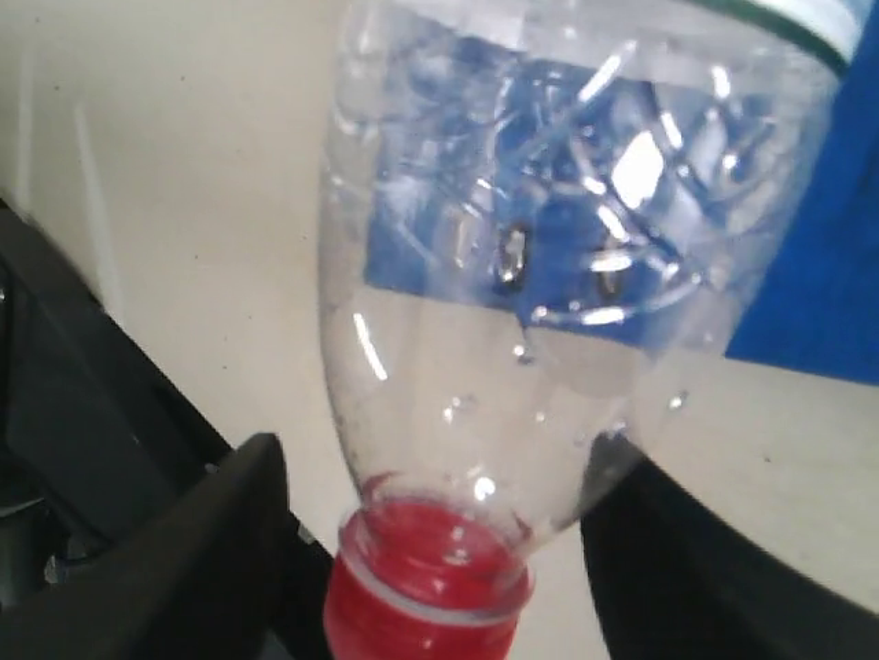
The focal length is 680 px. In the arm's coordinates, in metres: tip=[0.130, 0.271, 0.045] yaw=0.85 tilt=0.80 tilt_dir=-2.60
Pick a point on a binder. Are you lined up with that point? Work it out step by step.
Binder: at (809, 275)
Going straight down, the gripper lands at: (595, 417)
Error right in the image ≈ 0.049 m
Error up in the image ≈ 0.039 m
Image right, in the arm's axes = (cos(yaw), sin(yaw)) = (cos(0.85), sin(0.85)) = (0.660, 0.751)
Image up, in the arm's axes = (-sin(yaw), cos(yaw)) = (-0.751, 0.660)
Move = error right * image right + error up * image up = 0.049 * (0.660, 0.751) + 0.039 * (-0.751, 0.660) = (0.003, 0.063) m
Target = tip + move = (0.130, 0.271) + (0.003, 0.063) = (0.133, 0.334) m
Length of the move = sqrt(0.003^2 + 0.063^2) = 0.063 m
Lined up (within 0.02 m)? 0.063 >= 0.02, so no
